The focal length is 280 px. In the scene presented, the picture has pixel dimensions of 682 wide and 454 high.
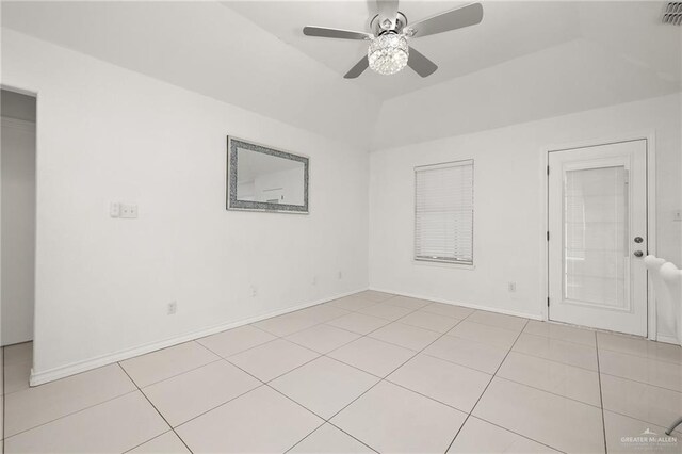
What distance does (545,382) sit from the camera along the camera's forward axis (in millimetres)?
2043

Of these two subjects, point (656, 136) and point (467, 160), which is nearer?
point (656, 136)

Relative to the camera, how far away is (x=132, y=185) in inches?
96.6

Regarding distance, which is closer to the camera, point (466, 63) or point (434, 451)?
point (434, 451)

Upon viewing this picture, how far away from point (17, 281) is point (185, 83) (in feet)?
8.48

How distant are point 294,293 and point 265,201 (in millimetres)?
1330

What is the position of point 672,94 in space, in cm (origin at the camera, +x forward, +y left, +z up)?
(282, -337, 135)

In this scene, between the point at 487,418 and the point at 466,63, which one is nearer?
the point at 487,418

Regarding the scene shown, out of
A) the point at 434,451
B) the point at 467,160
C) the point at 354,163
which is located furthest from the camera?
the point at 354,163

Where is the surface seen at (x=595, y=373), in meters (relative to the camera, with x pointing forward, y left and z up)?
(2.17, -1.99, -1.15)

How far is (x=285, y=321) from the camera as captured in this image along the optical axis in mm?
3385

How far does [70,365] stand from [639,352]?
4.86m

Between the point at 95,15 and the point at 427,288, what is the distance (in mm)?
4713

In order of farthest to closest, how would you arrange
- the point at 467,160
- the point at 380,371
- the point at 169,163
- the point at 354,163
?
the point at 354,163 → the point at 467,160 → the point at 169,163 → the point at 380,371

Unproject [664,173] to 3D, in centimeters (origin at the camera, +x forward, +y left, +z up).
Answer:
(283, -330, 55)

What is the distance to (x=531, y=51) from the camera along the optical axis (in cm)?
283

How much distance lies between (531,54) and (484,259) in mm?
2470

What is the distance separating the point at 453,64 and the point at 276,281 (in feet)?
10.8

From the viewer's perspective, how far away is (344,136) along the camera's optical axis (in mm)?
4457

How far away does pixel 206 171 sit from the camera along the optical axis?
294 centimetres

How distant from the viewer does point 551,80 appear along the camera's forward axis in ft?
9.98

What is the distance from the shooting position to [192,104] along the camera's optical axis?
2840 mm

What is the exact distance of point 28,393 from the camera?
74.4 inches
